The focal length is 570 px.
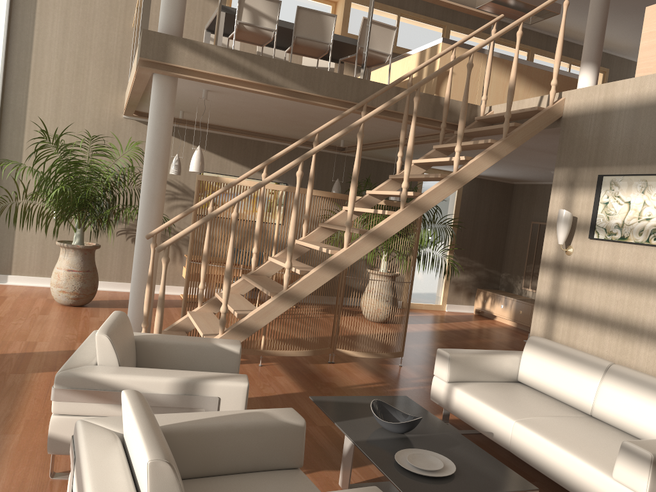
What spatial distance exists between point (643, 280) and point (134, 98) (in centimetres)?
514

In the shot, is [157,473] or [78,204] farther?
[78,204]

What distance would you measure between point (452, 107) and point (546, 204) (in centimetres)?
458

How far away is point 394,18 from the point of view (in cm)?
896

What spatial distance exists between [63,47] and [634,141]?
266 inches

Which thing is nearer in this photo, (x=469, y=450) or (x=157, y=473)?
(x=157, y=473)

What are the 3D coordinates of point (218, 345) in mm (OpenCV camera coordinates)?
(-665, 607, 3461)

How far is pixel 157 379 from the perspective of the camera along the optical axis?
2700 mm

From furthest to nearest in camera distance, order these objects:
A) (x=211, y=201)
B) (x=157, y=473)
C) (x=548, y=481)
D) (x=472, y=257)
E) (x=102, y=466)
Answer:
(x=472, y=257) → (x=211, y=201) → (x=548, y=481) → (x=102, y=466) → (x=157, y=473)

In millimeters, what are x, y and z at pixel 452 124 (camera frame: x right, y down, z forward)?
(1230, -1198, 5606)

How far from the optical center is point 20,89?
7.21 m

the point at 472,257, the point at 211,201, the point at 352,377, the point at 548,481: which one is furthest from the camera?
the point at 472,257

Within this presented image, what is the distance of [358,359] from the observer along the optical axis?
581 centimetres

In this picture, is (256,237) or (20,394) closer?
(20,394)

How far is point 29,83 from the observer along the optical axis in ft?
23.8

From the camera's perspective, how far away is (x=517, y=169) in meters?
8.13

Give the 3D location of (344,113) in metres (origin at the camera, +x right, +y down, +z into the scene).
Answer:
(0.14, -1.17, 5.02)

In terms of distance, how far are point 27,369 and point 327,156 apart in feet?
18.3

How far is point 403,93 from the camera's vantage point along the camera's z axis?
165 inches

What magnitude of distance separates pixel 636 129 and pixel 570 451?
2.39 m

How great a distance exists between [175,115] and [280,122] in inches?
63.4

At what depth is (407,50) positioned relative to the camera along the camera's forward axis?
29.9ft

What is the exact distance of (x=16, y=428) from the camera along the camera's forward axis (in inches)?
129
